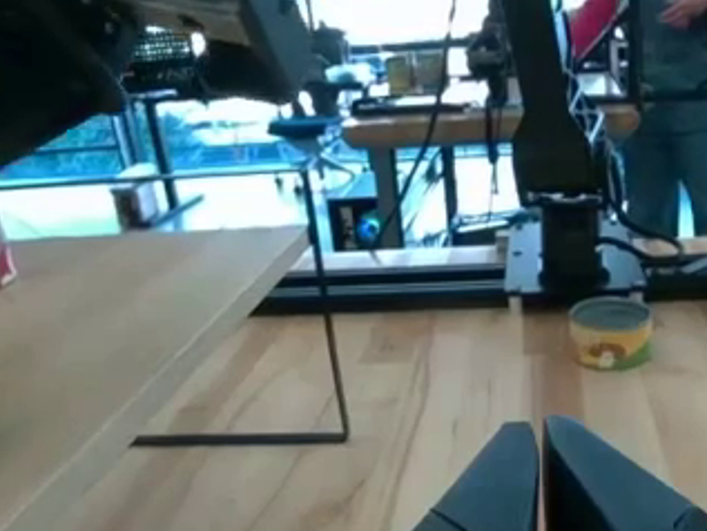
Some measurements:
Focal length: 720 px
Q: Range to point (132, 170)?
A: Close to 380.0 centimeters.
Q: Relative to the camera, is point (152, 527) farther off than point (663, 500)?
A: Yes
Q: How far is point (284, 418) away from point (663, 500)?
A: It's about 45.9 centimeters.
